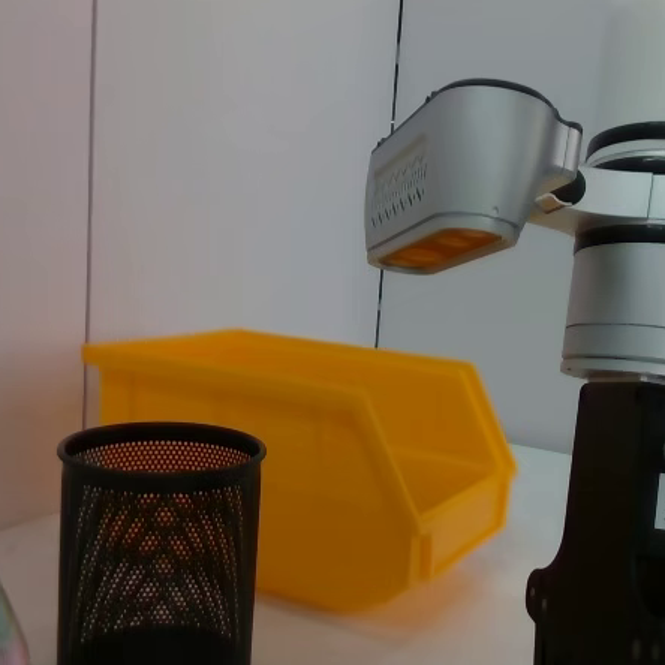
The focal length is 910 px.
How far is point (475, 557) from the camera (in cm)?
57.1
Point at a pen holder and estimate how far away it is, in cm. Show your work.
Pixel: (158, 563)
Endpoints: (59, 564), (256, 564)
Size in pixels = 256 - 59 = 197 px
Actual size ~ 7.7 cm
Depth = focal length * actual size / size in pixels = 910 * 7.7 / 197 = 35.6 cm
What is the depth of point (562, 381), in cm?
86.9
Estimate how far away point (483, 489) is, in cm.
50.6
